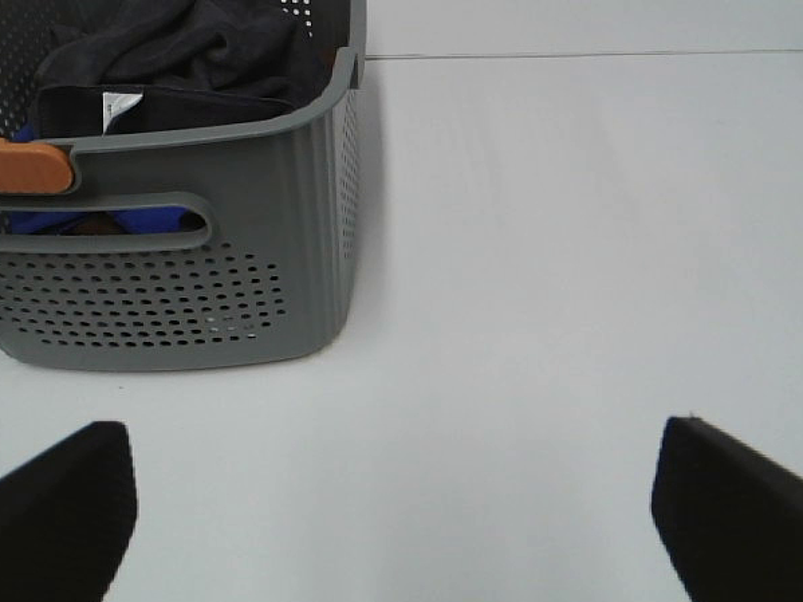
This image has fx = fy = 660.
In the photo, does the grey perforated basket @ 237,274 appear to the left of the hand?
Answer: yes
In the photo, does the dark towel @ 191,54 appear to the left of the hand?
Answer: yes
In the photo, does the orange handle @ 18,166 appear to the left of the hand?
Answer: yes
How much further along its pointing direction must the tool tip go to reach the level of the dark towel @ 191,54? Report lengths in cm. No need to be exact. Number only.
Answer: 41
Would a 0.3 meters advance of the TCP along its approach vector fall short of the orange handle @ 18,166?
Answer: no
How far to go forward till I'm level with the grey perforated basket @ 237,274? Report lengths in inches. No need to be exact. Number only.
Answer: 10
